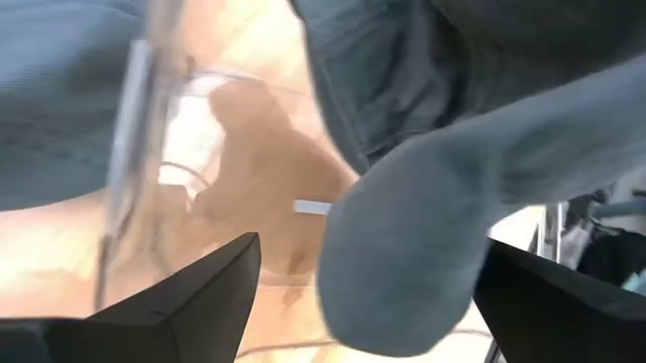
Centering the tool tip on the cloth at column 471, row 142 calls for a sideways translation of 2 cm to the right.
